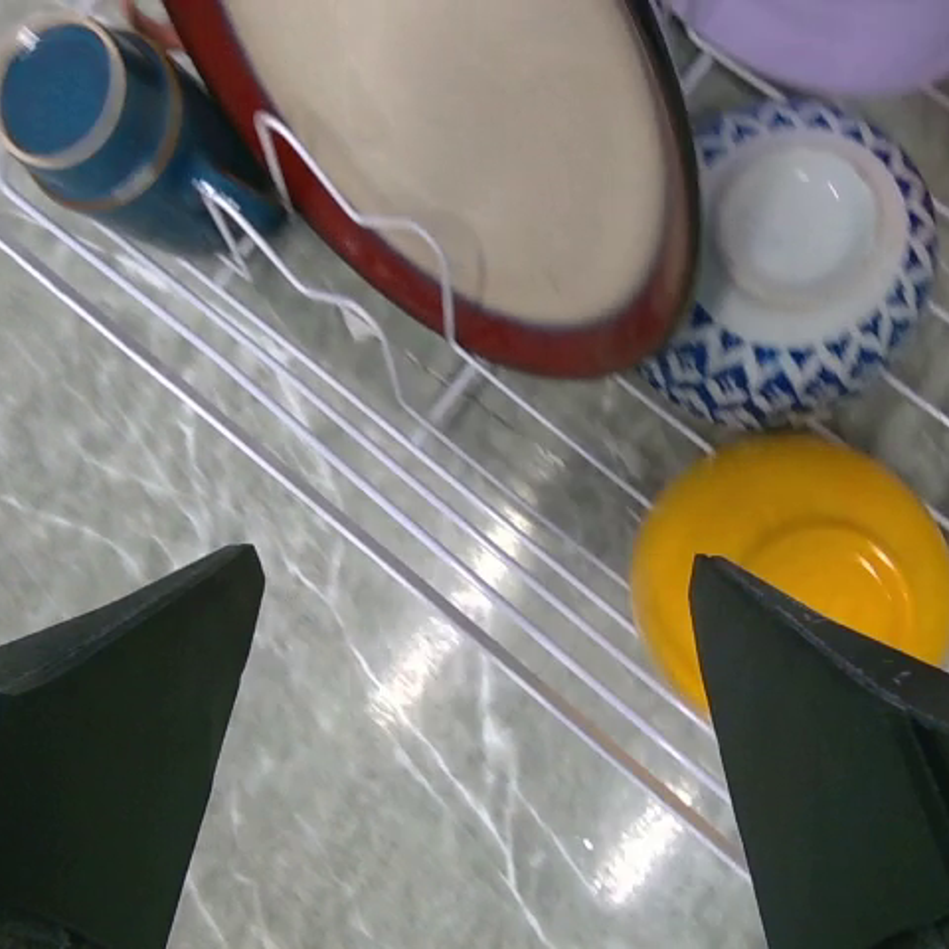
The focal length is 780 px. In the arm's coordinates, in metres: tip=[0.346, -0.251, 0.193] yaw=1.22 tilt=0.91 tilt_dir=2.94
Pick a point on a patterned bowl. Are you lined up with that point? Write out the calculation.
Patterned bowl: pixel (819, 218)
Going straight down, the gripper lands at: (572, 527)
Error right in the image: about 0.082 m
Error up in the image: about 0.098 m
Image right, in the arm's axes = (cos(yaw), sin(yaw)) = (cos(1.22), sin(1.22)) = (0.344, 0.939)
Image up, in the arm's axes = (-sin(yaw), cos(yaw)) = (-0.939, 0.344)
Move = error right * image right + error up * image up = 0.082 * (0.344, 0.939) + 0.098 * (-0.939, 0.344) = (-0.064, 0.111) m
Goal = tip + move = (0.346, -0.251) + (-0.064, 0.111) = (0.282, -0.140) m
Distance to move = sqrt((-0.064)^2 + 0.111^2) = 0.128 m
Lined up (within 0.02 m)? 0.128 >= 0.02, so no
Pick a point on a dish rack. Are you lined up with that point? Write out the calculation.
Dish rack: pixel (588, 671)
Going straight down, the gripper lands at: (572, 527)
Error right in the image: about 0.007 m
Error up in the image: about -0.060 m
Image right, in the arm's axes = (cos(yaw), sin(yaw)) = (cos(1.22), sin(1.22)) = (0.344, 0.939)
Image up, in the arm's axes = (-sin(yaw), cos(yaw)) = (-0.939, 0.344)
Move = error right * image right + error up * image up = 0.007 * (0.344, 0.939) + (-0.060) * (-0.939, 0.344) = (0.059, -0.014) m
Goal = tip + move = (0.346, -0.251) + (0.059, -0.014) = (0.405, -0.265) m
Distance to move = sqrt(0.059^2 + (-0.014)^2) = 0.061 m
Lined up (within 0.02 m)? 0.061 >= 0.02, so no
